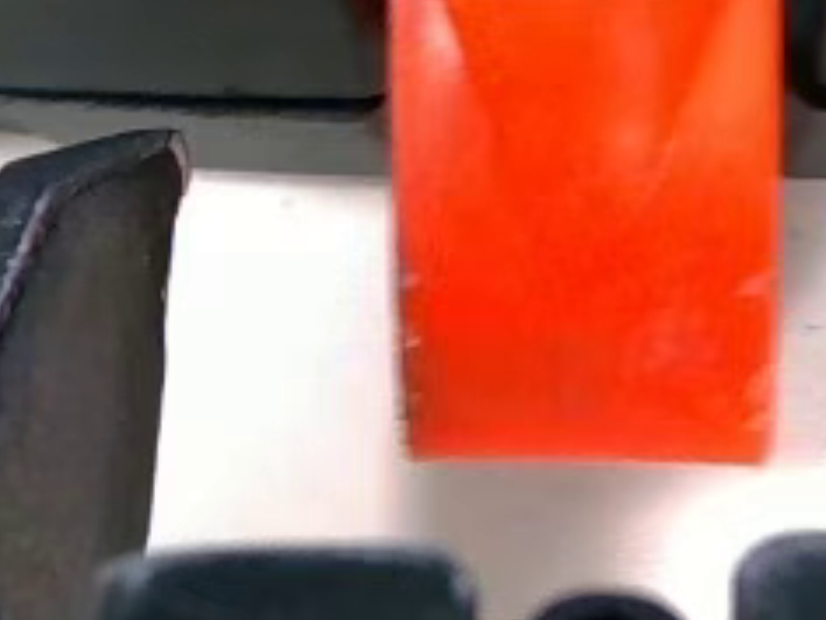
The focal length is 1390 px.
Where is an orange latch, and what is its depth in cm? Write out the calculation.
Pixel: (586, 120)
Endpoints: (397, 213), (775, 213)
Span in the image = 775 - 397 = 378 px
Actual span ~ 2.7 cm
Depth = focal length * actual span / span in the image = 1390 * 2.7 / 378 = 9.9 cm
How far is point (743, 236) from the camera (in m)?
0.098
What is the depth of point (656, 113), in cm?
9.7
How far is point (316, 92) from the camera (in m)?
0.116
